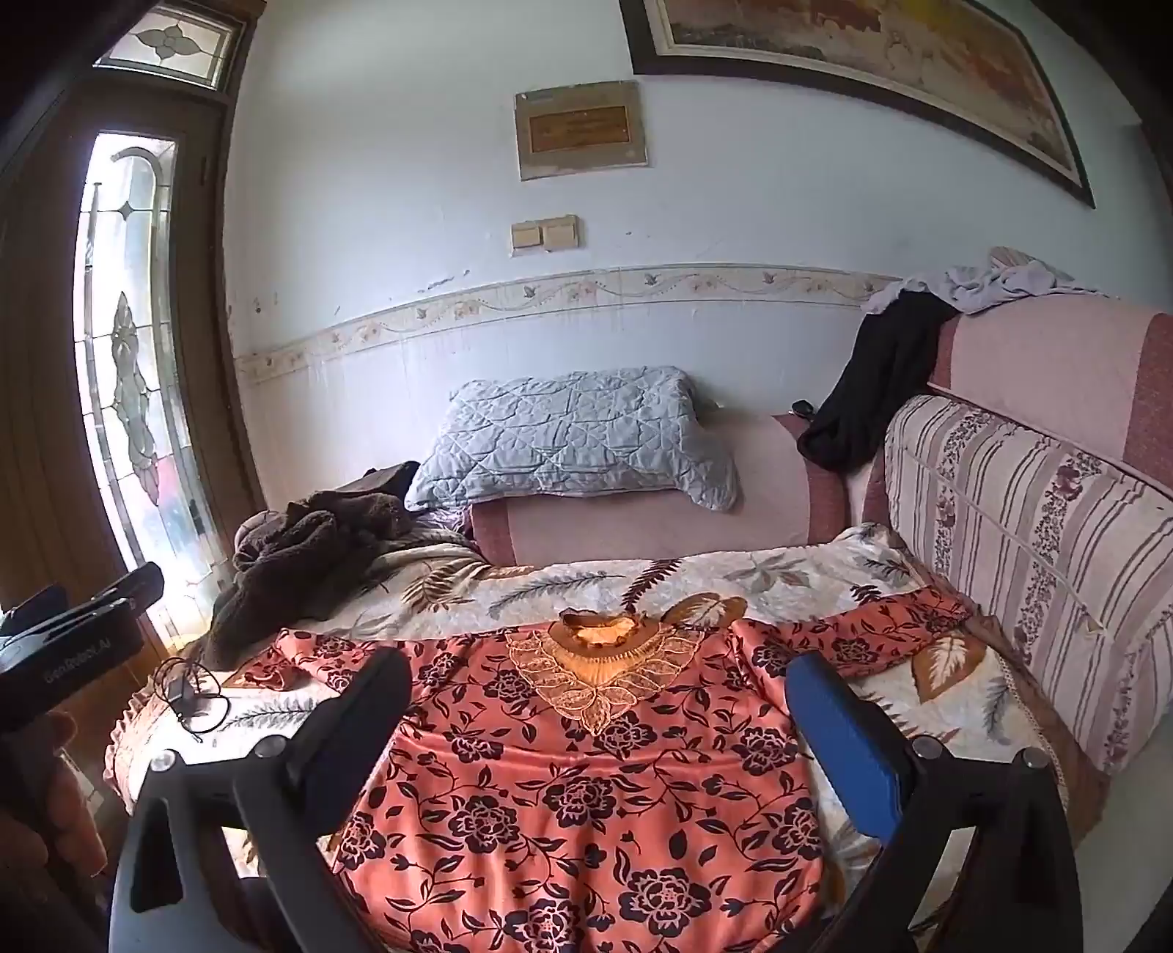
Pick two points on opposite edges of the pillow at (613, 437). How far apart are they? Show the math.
Real size ≈ 58.0 cm
Edges: (438, 435), (722, 439)
Size in pixels = sqrt((722 - 438)^2 + (439 - 435)^2) = 284 px
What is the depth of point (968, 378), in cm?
55.0
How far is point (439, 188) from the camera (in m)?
0.90
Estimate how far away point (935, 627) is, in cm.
51.9
